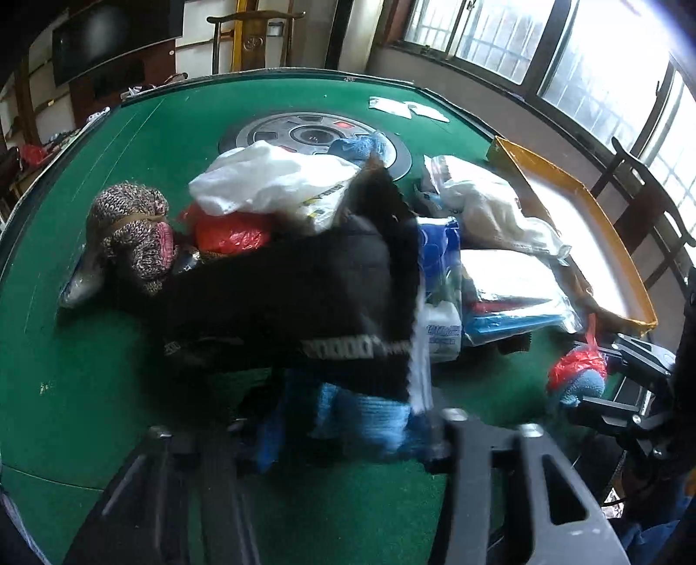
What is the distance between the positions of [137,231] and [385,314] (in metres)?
0.123

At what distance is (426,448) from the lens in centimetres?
6.6

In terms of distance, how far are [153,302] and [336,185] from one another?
12.7cm

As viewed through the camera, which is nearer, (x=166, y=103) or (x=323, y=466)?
(x=323, y=466)

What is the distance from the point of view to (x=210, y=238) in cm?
12.5

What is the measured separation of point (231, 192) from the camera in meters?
0.119

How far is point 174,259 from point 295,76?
2.027 feet

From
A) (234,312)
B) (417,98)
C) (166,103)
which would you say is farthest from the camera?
(417,98)

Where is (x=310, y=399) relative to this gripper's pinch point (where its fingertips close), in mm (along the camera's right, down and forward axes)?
(-12, 2, -42)

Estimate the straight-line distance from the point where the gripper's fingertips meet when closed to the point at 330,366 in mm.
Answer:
66

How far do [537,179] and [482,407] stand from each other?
16.56 inches

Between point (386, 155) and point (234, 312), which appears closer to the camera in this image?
point (234, 312)

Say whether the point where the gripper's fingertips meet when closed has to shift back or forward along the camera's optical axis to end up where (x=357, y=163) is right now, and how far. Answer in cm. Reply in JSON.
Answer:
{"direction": "forward", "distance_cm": 6.8}

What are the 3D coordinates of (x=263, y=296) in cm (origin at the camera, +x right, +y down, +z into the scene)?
(-2.1, 0.0, 6.8)

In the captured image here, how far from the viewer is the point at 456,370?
142mm

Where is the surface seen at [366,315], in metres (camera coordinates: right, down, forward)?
(0.005, 0.005, 0.062)

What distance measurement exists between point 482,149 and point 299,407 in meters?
0.495

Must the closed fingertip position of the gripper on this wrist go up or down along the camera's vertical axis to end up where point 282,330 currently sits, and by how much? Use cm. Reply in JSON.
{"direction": "up", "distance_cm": 2.5}

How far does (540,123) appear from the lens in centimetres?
73.6

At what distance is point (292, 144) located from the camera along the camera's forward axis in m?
0.252

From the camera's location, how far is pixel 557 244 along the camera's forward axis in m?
0.163

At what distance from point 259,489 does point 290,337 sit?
0.084 m

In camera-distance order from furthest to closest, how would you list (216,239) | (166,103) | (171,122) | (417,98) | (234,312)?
(417,98)
(166,103)
(171,122)
(216,239)
(234,312)

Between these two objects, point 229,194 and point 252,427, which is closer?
point 252,427

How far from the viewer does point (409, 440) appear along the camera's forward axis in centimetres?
7.5

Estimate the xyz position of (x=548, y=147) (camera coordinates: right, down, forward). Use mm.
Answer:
(861, -621, 755)

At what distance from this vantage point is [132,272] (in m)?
0.105
